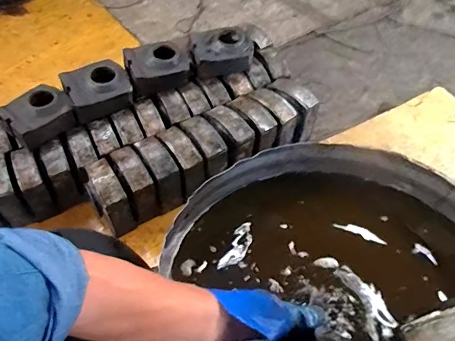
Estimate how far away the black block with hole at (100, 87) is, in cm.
123.5
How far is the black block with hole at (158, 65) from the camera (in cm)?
127.0
